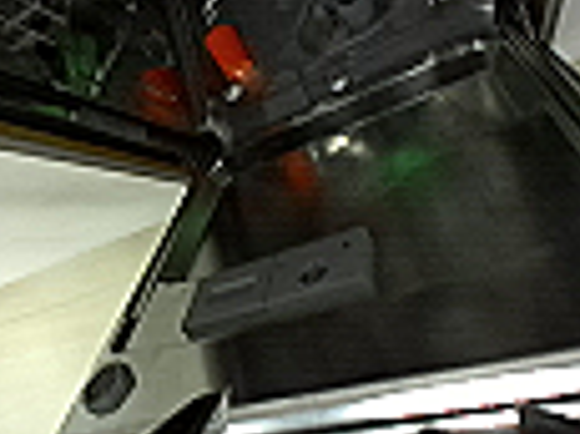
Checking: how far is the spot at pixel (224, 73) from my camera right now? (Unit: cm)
Depth: 93.7 cm.
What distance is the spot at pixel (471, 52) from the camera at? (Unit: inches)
About 26.2 in.
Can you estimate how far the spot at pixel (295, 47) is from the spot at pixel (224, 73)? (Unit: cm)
About 15.8 cm, straight-line.
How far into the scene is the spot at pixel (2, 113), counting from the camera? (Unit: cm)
The camera is 56.0 cm from the spot at pixel (2, 113).
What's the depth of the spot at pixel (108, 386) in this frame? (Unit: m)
Depth: 0.459 m.
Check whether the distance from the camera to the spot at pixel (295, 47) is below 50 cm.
no
